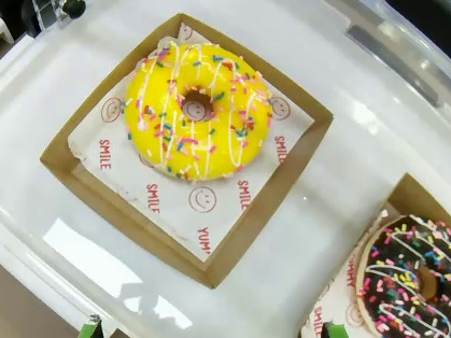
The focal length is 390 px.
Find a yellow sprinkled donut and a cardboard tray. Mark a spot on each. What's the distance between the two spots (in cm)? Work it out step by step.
Yellow sprinkled donut: pixel (197, 107), depth ≈ 24.4 cm
Cardboard tray: pixel (211, 270), depth ≈ 23.4 cm
Gap in the image plane ≈ 10.4 cm
Depth gap = 24.4 - 23.4 = 1.0 cm
Distance = √(gap in the image plane² + depth gap²) = √(10.4² + 1.0²) = 10.4 cm
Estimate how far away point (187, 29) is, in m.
0.243
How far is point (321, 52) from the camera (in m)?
0.283
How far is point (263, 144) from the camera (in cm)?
25.8
